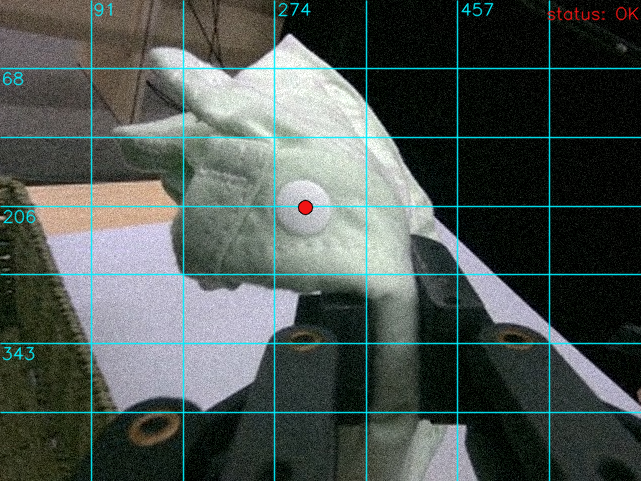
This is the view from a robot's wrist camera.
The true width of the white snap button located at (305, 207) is 10 mm.
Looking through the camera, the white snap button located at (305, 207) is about 81 mm away.
